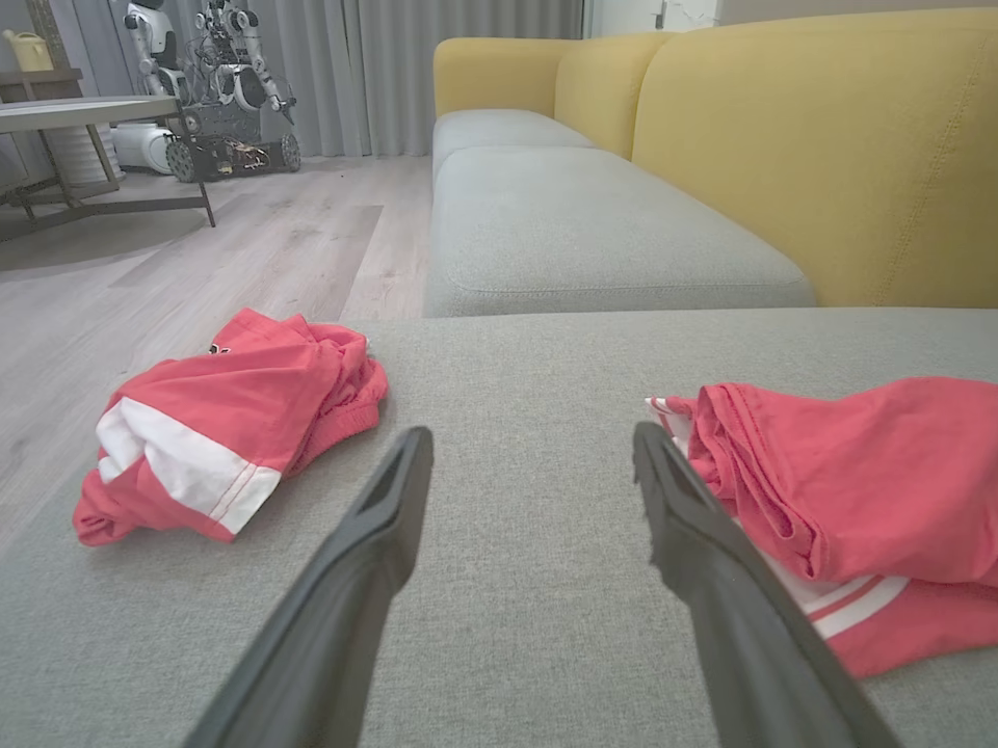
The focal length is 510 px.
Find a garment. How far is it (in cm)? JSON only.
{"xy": [221, 422], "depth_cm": 26.9}
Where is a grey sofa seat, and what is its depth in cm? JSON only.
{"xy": [535, 656], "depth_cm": 22.0}
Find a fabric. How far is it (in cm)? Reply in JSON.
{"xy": [896, 138], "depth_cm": 63.8}
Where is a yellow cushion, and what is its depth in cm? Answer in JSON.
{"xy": [600, 71], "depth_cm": 183.6}
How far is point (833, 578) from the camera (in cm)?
22.2
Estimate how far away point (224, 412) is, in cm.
27.2
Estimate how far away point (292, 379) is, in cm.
28.7
